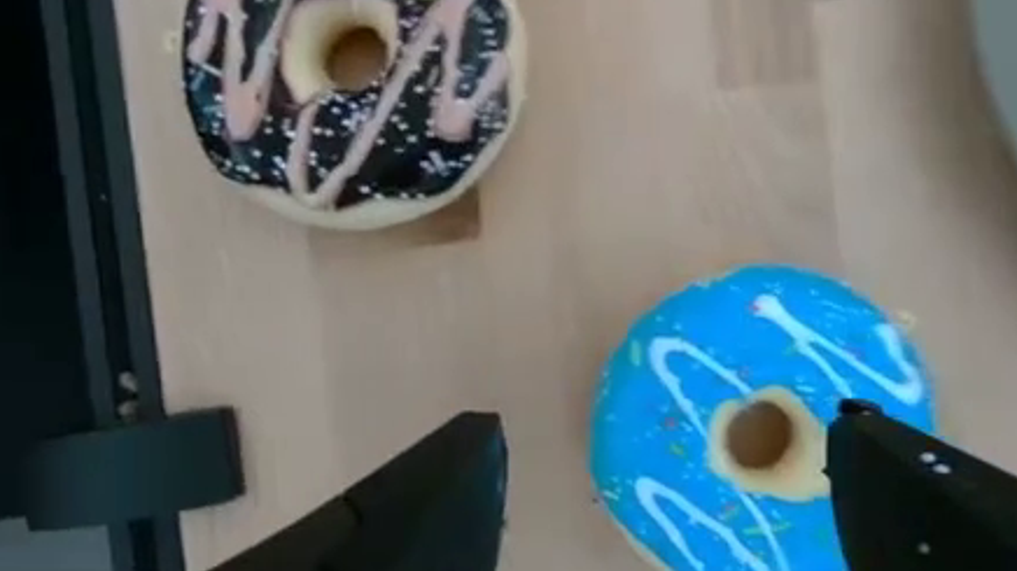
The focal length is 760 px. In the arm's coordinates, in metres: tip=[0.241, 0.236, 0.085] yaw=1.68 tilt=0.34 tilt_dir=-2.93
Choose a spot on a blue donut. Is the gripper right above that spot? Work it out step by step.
Blue donut: at (768, 339)
Going straight down, the gripper lands at: (650, 375)
Offset right in the picture ≈ 0.026 m
Offset up in the picture ≈ 0.008 m
Picture right, in the arm's axes = (cos(yaw), sin(yaw)) = (cos(1.68), sin(1.68)) = (-0.109, 0.994)
Picture up, in the arm's axes = (-sin(yaw), cos(yaw)) = (-0.994, -0.109)
Move = offset right · picture right + offset up · picture up = 0.026 · (-0.109, 0.994) + 0.008 · (-0.994, -0.109) = (-0.011, 0.025) m
Goal = tip + move = (0.241, 0.236) + (-0.011, 0.025) = (0.230, 0.261) m
Distance to move = √((-0.011)² + 0.025²) = 0.027 m
Lined up (within 0.02 m)? 0.027 ≥ 0.02, so no
